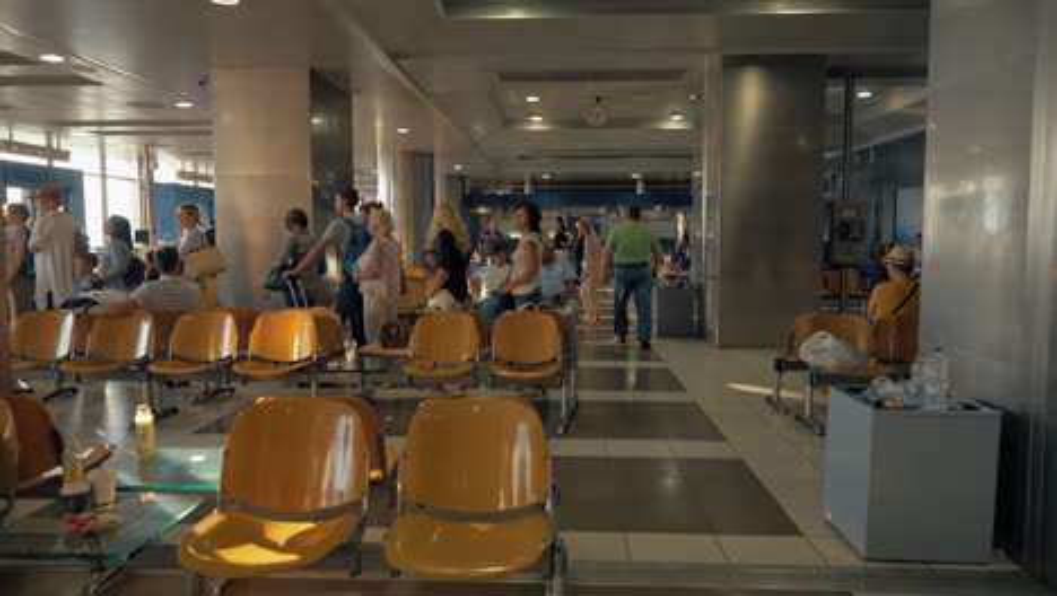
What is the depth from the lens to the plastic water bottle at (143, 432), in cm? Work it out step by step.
Opposite edges: (143, 403), (145, 455)
True size across the view ≈ 21.8 cm
Size in pixels = sqrt((145 - 143)^2 + (455 - 403)^2) = 52 px
Focal length ≈ 750 px
Distance from the camera = focal length * true size / size in pixels = 750 * 21.8 / 52 = 314.4 cm
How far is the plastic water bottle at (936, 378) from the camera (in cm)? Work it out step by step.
Opposite edges: (936, 347), (936, 409)
True size across the view ≈ 26.2 cm
Size in pixels = 409 - 347 = 62 px
Distance from the camera = focal length * true size / size in pixels = 750 * 26.2 / 62 = 316.9 cm
